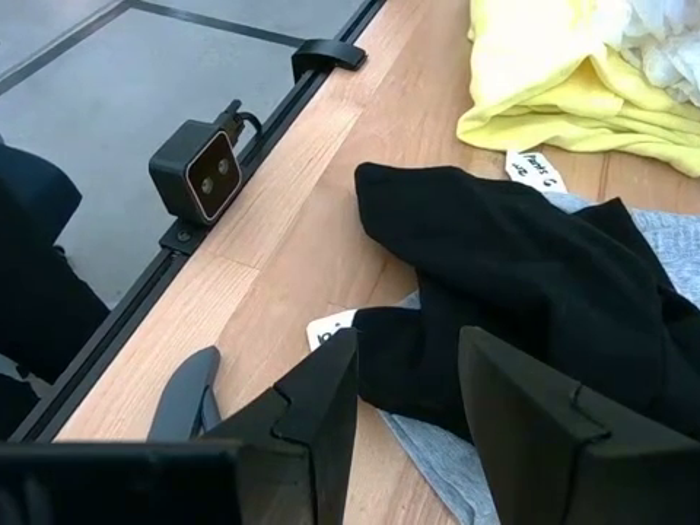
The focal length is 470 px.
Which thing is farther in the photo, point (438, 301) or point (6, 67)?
point (6, 67)

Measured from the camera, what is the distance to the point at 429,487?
213 mm

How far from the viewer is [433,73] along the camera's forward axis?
408mm

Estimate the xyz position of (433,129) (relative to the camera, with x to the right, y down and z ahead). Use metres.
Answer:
(0.065, -0.103, 0.364)

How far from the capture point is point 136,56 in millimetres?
1918

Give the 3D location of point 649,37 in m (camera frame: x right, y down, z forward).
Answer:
(0.209, -0.157, 0.323)

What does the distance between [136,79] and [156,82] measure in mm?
88

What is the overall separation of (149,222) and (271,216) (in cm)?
119.9

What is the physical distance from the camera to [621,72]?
32.7 cm

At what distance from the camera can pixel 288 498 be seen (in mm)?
48

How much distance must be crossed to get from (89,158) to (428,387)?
1657 mm

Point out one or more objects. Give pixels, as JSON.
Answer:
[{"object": "black cloth", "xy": [533, 277]}]

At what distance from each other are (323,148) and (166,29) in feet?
6.78

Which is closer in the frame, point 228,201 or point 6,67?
point 228,201

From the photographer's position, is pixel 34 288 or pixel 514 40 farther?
pixel 34 288

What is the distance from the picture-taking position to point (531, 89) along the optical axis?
318mm

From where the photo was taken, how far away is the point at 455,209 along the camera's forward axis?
269mm

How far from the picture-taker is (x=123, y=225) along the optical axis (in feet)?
4.53
